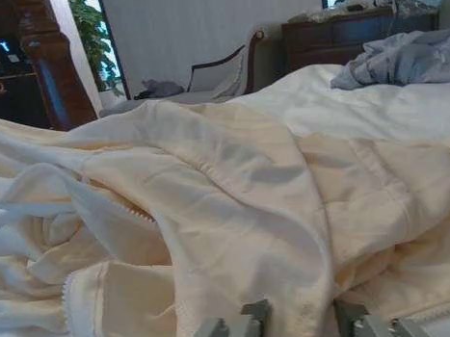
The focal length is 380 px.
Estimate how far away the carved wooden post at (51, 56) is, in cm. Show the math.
Physical size ≈ 7.9 cm
Edges: (33, 63), (70, 49)
Apparent size = sqrt((70 - 33)^2 + (63 - 49)^2) = 40 px
Distance from the camera = focal length * physical size / apparent size = 380 * 7.9 / 40 = 75.0 cm
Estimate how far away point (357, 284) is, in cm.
25.2
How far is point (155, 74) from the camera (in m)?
4.116
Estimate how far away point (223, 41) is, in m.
3.701
